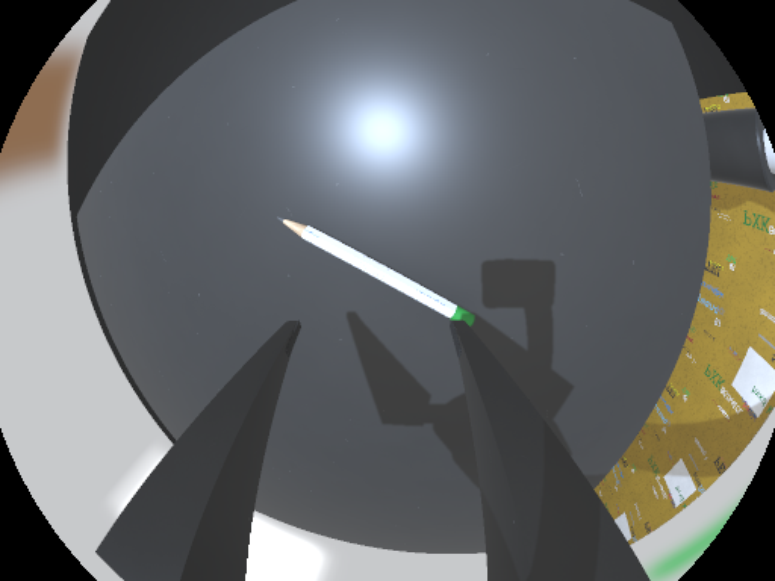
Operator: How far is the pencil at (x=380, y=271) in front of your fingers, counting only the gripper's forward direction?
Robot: about 3.8 cm
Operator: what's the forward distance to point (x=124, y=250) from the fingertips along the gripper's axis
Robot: about 11.0 cm
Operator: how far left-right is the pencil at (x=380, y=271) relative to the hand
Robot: 0.2 cm right
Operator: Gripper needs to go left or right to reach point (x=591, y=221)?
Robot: right
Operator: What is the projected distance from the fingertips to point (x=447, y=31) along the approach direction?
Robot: about 6.4 cm
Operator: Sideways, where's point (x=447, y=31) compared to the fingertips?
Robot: 3.8 cm right
